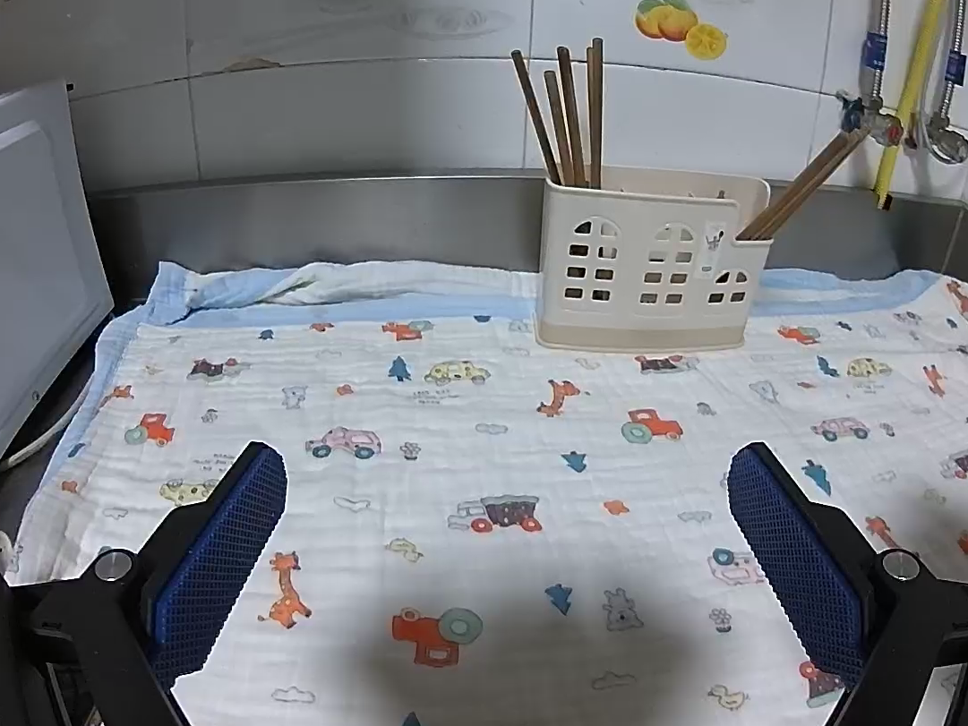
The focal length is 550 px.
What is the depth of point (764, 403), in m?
0.402
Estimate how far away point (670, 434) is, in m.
0.375
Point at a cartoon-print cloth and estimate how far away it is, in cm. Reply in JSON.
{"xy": [508, 636], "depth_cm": 24.0}
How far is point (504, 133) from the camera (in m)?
0.514
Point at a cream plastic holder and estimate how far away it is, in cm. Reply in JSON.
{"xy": [642, 260], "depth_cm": 42.3}
